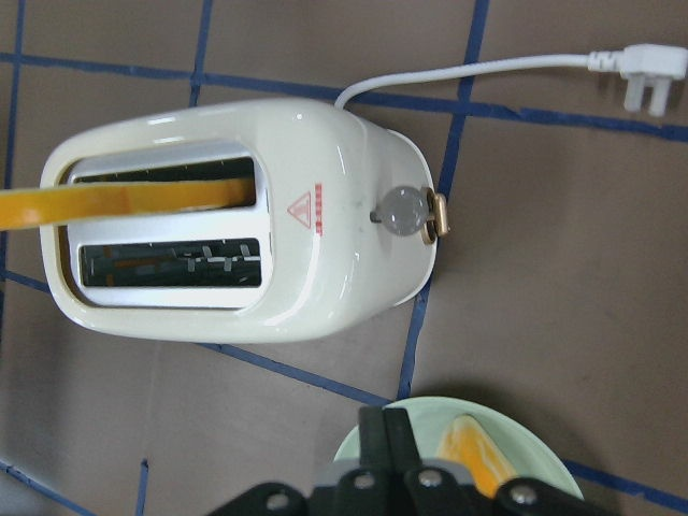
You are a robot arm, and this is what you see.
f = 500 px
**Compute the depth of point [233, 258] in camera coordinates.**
28.1 cm

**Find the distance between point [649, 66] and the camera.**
29.7 cm

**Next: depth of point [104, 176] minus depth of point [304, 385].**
-13.5 cm

